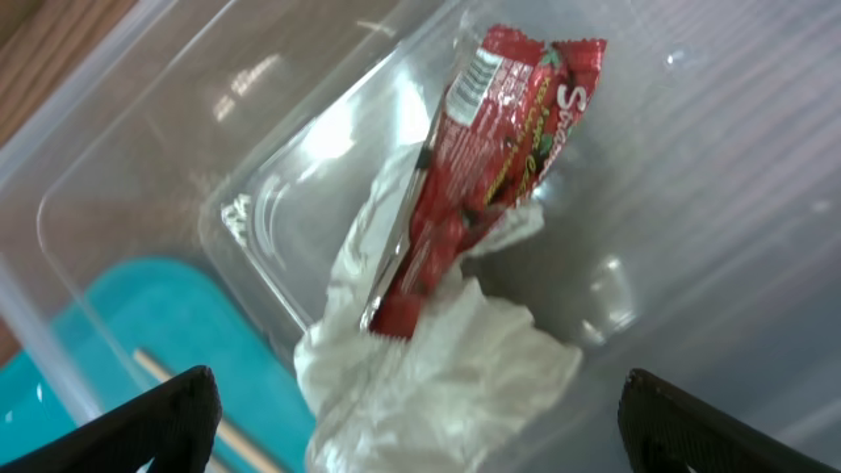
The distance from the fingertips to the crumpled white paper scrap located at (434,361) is 7.0 cm.
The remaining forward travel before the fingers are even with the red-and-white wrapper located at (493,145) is 8.1 cm.
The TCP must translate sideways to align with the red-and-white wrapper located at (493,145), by 2.7 cm to the right.
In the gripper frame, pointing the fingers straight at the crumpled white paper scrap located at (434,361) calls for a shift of 0.6 cm to the right and 4.1 cm down.
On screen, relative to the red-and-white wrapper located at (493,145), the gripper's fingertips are lower.
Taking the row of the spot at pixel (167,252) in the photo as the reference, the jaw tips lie below it.
